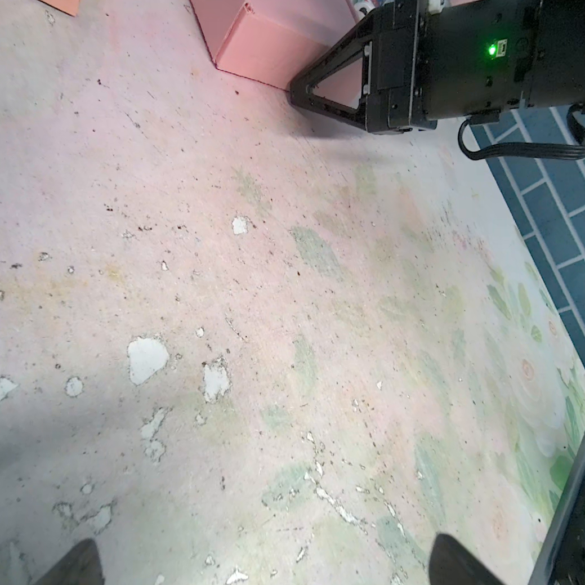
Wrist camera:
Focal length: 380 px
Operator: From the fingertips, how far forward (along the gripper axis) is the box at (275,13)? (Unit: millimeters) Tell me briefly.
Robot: I'd say 253 millimeters.
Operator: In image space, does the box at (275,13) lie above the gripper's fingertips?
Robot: Yes.
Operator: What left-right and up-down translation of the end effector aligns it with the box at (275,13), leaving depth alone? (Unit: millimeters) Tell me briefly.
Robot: Slide 12 millimeters to the right and 153 millimeters up.
